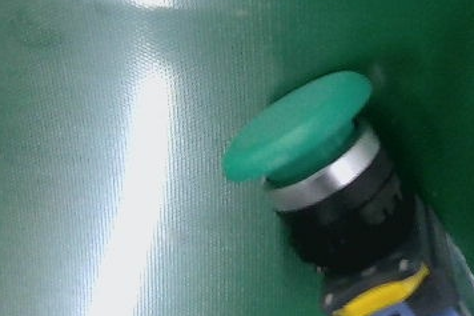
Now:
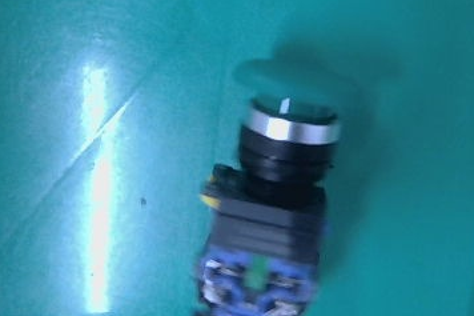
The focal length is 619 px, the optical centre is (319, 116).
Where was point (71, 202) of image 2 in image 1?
out of view
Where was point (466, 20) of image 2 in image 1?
out of view
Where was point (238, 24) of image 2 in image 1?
out of view
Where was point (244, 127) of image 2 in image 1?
moved
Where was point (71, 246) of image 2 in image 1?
out of view
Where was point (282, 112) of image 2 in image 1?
moved
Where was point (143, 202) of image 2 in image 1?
out of view
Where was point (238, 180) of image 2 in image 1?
moved
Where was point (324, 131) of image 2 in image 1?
moved
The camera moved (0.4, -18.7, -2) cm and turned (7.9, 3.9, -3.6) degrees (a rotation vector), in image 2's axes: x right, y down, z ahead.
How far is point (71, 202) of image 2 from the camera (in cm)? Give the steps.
In image 1: out of view, so can't triangulate
Depth ≈ 21.5 cm
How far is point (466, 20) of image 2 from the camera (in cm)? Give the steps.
In image 1: out of view, so can't triangulate
Depth ≈ 19.5 cm
